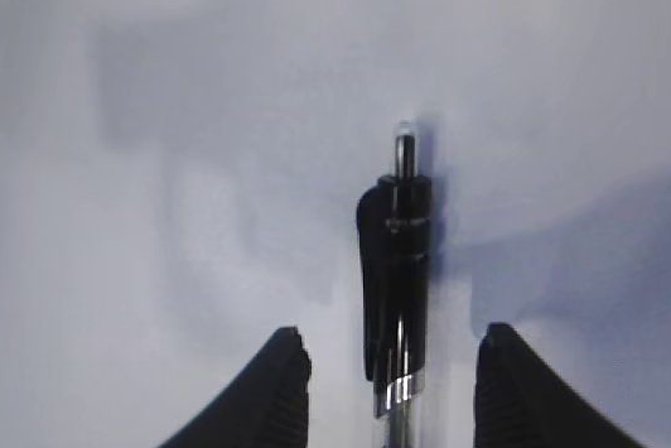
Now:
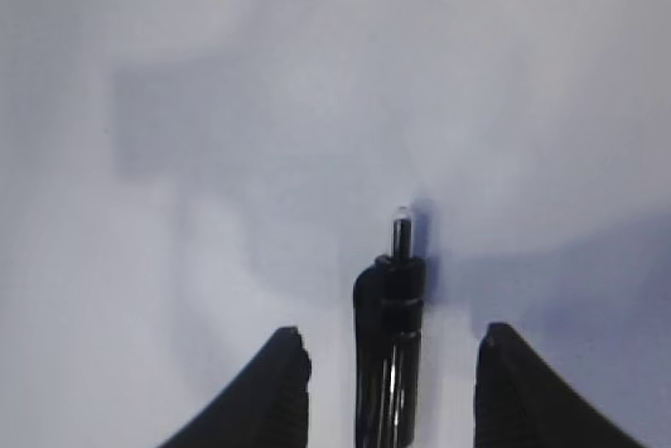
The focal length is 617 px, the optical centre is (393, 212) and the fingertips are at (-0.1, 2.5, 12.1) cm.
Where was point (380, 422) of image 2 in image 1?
[389, 348]
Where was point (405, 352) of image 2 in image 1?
[413, 277]
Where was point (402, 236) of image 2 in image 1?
[406, 154]
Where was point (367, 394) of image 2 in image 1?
[375, 320]
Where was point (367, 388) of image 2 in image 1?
[375, 313]
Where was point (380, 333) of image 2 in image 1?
[386, 257]
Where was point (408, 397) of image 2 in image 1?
[418, 321]
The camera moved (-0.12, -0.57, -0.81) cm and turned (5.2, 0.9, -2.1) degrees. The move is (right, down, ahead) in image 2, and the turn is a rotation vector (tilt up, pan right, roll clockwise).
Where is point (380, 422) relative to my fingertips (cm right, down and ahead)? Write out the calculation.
In image 1: (389, 348)
Lens distortion: small
Without the rotation = (389, 348) rotated by (-5.2, -0.9, 2.1) degrees = (373, 408)
Shift in y = 408 − 422 = -14 px
Pixels from centre = 408 − 212 = 196 px
Depth = (focal length × move down − pixels from centre × move ahead) ÷ shift = (617 × (-0.57) − 196 × (-0.81)) ÷ (-14) = (-351.69 − (-158.76)) ÷ (-14) = -192.93 ÷ (-14) = 13.8 cm
Right of the camera = (x − centre x) × depth ÷ focal length = (380 − 393) × 13.8 ÷ 617 = -0.3 cm
Down from the camera = (y − centre y) × depth ÷ focal length = (422 − 212) × 13.8 ÷ 617 = 4.7 cm
Offset = (right, down, depth) − fingertips = (-0.3, 4.7, 13.8) − (-0.1, 2.5, 12.1) = (-0.2, 2.2, 1.7) cm
Between the fingers? no
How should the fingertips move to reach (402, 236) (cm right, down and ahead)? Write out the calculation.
In image 1: (406, 154)
Lens distortion: small
Without the rotation = (406, 154) rotated by (-5.2, -0.9, 2.1) degrees = (397, 210)
Shift in y = 210 − 236 = -26 px
Pixels from centre = 210 − 212 = -2 px
Depth = (focal length × move down − pixels from centre × move ahead) ÷ shift = (617 × (-0.57) − (-2) × (-0.81)) ÷ (-26) = (-351.69 − 1.62) ÷ (-26) = -353.31 ÷ (-26) = 13.6 cm
Right of the camera = (x − centre x) × depth ÷ focal length = (402 − 393) × 13.6 ÷ 617 = 0.2 cm
Down from the camera = (y − centre y) × depth ÷ focal length = (236 − 212) × 13.6 ÷ 617 = 0.5 cm
Offset = (right, down, depth) − fingertips = (0.2, 0.5, 13.6) − (-0.1, 2.5, 12.1) = (0.3, -2.0, 1.5) cm
Between the fingers? no
